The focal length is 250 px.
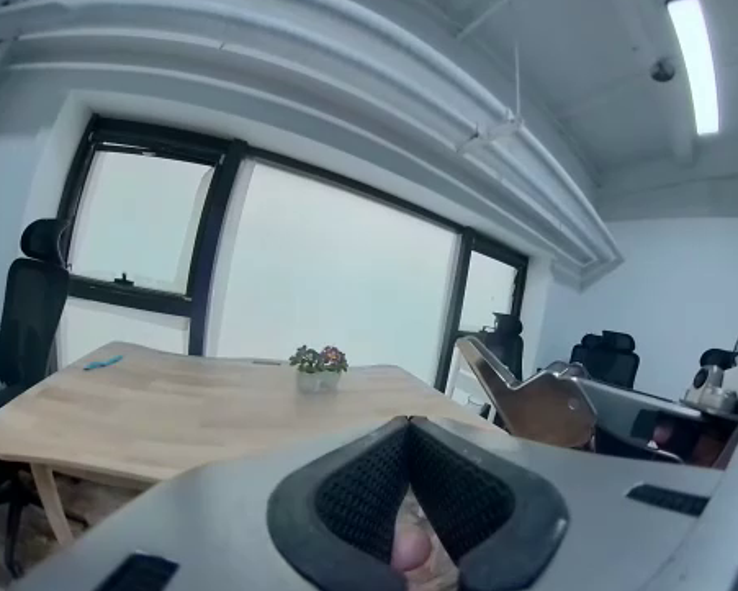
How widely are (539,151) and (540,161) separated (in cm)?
7.2

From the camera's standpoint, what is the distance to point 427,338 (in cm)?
184.5

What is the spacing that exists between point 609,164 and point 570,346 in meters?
2.433

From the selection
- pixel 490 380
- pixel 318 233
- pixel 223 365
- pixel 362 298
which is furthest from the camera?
pixel 362 298

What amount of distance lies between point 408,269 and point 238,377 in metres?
1.269

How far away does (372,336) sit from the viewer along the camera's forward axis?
5.434 feet

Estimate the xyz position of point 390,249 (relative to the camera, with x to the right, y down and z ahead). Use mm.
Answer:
(142, -314, 1660)

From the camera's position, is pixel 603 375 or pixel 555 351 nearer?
pixel 603 375

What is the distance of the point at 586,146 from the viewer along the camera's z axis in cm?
199.7

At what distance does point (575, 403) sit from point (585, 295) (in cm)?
325.1

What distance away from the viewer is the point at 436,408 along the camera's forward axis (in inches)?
32.98

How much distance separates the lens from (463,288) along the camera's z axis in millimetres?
1841

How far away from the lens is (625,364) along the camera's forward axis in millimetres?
1383

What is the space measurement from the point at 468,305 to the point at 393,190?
111.2cm

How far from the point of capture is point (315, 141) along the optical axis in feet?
3.524

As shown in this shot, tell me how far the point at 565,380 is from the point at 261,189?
1.550 metres

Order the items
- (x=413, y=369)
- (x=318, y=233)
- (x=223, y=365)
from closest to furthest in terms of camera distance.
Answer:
(x=223, y=365) → (x=318, y=233) → (x=413, y=369)

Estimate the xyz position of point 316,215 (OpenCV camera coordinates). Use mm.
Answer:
(-320, -482, 1454)

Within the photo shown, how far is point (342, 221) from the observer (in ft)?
4.981

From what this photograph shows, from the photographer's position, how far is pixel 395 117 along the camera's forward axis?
3.618ft

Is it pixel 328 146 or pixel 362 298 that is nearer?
pixel 328 146

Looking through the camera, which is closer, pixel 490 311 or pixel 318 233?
pixel 318 233

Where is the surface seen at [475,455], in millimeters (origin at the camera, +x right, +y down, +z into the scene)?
(34, 54, 69)
